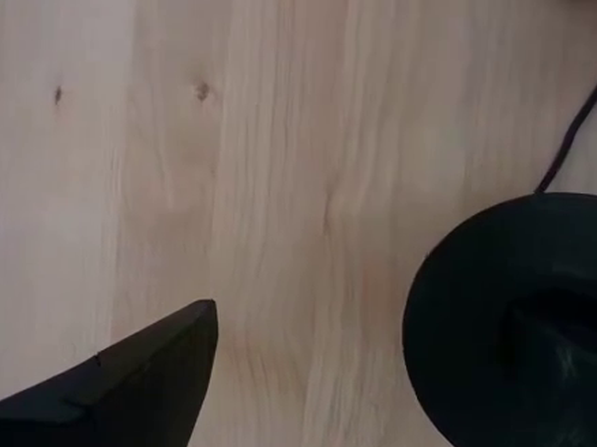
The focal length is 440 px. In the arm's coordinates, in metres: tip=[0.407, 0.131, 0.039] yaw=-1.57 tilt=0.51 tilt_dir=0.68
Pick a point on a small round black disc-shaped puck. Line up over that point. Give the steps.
Small round black disc-shaped puck: at (539, 402)
Going straight down, the gripper lands at: (392, 306)
Error right in the image ≈ 0.039 m
Error up in the image ≈ -0.014 m
Image right, in the arm's axes = (cos(yaw), sin(yaw)) = (cos(-1.57), sin(-1.57)) = (0.001, -1.000)
Image up, in the arm's axes = (-sin(yaw), cos(yaw)) = (1.000, 0.001)
Move = error right · image right + error up · image up = 0.039 · (0.001, -1.000) + (-0.014) · (1.000, 0.001) = (-0.014, -0.039) m
New position = tip + move = (0.407, 0.131) + (-0.014, -0.039) = (0.393, 0.092) m
Length of the move = √((-0.014)² + (-0.039)²) = 0.041 m
Already lined up (within 0.02 m)? 0.041 ≥ 0.02, so no
